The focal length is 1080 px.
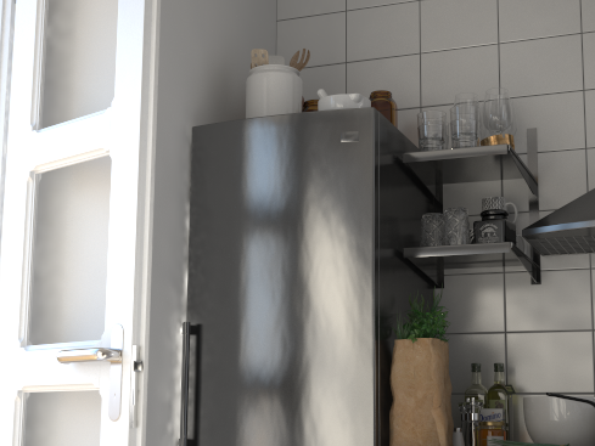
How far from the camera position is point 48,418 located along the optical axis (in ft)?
9.12

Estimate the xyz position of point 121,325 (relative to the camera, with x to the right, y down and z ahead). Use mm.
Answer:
(-404, 234, 2460)

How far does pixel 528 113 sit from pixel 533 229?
0.59 metres

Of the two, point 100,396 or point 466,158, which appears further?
point 466,158

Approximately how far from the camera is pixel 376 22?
379 centimetres

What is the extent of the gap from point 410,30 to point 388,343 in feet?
4.08

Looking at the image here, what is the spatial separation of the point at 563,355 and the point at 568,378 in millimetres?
72

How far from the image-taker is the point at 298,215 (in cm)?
302

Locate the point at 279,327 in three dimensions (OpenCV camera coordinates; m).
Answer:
(-0.05, 0.29, 2.98)

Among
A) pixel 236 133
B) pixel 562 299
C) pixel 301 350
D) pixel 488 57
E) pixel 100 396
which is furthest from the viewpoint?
pixel 488 57

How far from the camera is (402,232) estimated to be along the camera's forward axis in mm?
3206

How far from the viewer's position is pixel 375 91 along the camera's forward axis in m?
3.50

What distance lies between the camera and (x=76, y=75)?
2949 millimetres

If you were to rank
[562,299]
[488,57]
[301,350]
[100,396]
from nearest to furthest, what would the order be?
[100,396]
[301,350]
[562,299]
[488,57]

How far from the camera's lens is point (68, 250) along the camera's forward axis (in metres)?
2.85

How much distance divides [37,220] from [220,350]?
0.62 metres

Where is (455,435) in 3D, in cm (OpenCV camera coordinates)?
(46, 62, 314)

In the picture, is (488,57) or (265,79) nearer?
(265,79)

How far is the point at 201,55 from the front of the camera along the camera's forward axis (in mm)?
3342

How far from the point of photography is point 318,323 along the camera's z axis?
294 cm

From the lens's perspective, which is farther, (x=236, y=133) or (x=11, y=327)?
(x=236, y=133)

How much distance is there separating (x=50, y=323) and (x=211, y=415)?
0.53m

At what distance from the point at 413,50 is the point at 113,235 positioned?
1581mm
